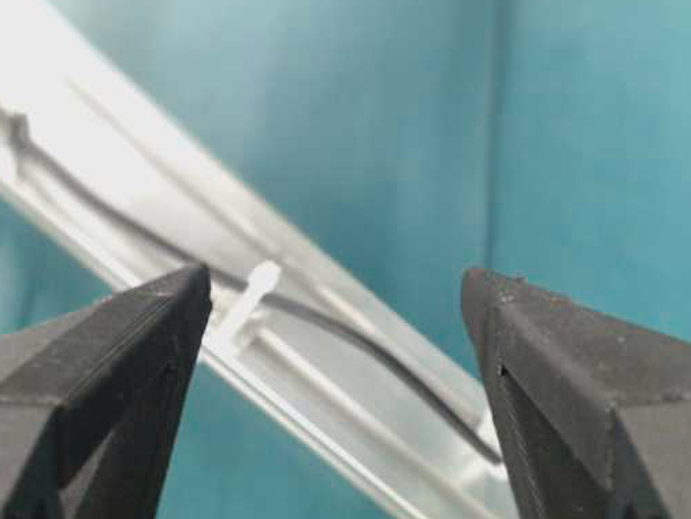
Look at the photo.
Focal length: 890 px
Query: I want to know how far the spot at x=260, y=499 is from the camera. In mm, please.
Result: About 358 millimetres.
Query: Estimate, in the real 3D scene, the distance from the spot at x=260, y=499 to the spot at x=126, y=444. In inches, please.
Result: About 9.5 inches.
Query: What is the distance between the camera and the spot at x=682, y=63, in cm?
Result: About 47.9 centimetres.
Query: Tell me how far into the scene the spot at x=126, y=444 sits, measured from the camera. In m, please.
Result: About 0.126 metres.
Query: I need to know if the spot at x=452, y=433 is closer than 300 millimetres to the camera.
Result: No.
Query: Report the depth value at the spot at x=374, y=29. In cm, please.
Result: About 43.7 centimetres.
